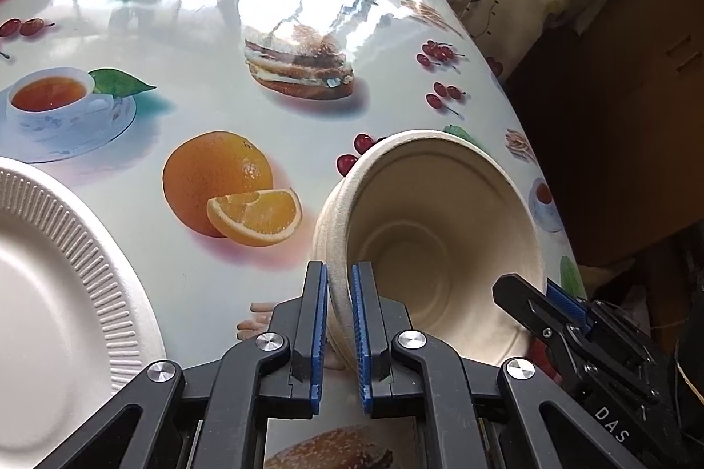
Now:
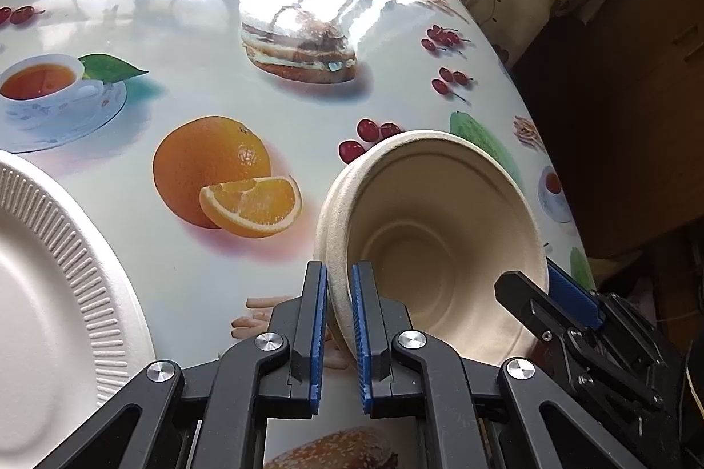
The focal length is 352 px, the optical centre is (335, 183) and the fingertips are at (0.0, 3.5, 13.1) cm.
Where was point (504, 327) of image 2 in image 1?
[501, 328]
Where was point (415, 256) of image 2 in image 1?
[411, 258]
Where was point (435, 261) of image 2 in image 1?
[431, 264]
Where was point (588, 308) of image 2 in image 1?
[578, 314]
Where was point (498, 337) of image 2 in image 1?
[495, 338]
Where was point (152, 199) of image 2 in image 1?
[162, 210]
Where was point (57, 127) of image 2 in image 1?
[69, 139]
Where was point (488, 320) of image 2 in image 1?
[485, 321]
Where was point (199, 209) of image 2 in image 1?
[206, 219]
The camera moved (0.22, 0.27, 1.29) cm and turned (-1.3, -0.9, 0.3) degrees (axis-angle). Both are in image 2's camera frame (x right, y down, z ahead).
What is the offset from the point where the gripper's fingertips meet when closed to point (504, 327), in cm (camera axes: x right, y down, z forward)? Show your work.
Same point in image 1: (501, 328)
Lens distortion: too large to triangulate
Estimated depth ≈ 16.0 cm
Right of the camera ≈ 9.0 cm
Down from the camera ≈ 7.6 cm
From the fingertips = (right, down, depth) − fingertips = (9.0, 7.6, 16.0) − (0.0, 3.5, 13.1) = (9.0, 4.1, 2.9) cm
Is that point where the fingertips would close? no
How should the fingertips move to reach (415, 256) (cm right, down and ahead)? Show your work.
Same point in image 1: (411, 258)
Lens distortion: small
Corrected for the turn = (411, 258) rotated by (1.3, 0.9, -0.3) degrees = (417, 250)
Disparity in y = 250 − 256 = -6 px, too small to triangulate
Estimated depth ≈ 19.3 cm
Right of the camera = (x − centre x) × depth ÷ focal length = (415 − 335) × 19.3 ÷ 352 = 4.4 cm
Down from the camera = (y − centre y) × depth ÷ focal length = (256 − 183) × 19.3 ÷ 352 = 4.0 cm
From the fingertips = (right, down, depth) − fingertips = (4.4, 4.0, 19.3) − (0.0, 3.5, 13.1) = (4.4, 0.5, 6.2) cm
Is that point where the fingertips would close? no
